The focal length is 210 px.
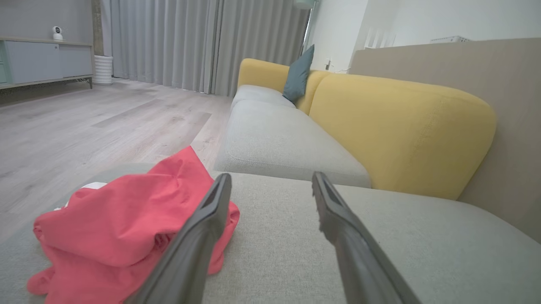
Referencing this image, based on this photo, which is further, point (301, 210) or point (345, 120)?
point (345, 120)

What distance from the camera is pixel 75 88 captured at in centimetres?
228.3

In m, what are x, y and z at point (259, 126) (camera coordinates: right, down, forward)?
(-0.051, -0.161, 0.940)

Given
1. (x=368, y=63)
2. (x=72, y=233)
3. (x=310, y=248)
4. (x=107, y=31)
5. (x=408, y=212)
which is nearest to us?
(x=72, y=233)

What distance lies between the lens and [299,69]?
1.903 m

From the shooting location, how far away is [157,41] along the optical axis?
316.6cm

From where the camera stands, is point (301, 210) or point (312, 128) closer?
point (301, 210)

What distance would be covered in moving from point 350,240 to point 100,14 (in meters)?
3.792

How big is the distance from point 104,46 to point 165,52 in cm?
80.8

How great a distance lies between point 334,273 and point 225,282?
0.473 feet

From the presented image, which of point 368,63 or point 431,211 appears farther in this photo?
point 368,63

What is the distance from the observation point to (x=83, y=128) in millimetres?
1405

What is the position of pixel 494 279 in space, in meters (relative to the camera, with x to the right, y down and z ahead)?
(0.368, 0.195, 0.315)

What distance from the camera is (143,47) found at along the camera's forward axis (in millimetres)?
3181

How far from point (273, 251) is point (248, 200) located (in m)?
0.122

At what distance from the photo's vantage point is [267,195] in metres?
0.422

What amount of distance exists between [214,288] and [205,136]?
157.3 centimetres

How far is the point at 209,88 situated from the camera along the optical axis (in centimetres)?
351.3

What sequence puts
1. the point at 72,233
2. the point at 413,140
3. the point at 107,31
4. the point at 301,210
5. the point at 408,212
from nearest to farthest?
the point at 72,233
the point at 301,210
the point at 408,212
the point at 413,140
the point at 107,31

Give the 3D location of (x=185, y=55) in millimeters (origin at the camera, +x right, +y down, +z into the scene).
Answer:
(-1380, -1711, 3284)

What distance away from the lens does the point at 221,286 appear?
0.779ft

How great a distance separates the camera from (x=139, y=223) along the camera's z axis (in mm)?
192

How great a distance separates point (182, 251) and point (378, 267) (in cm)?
5.8
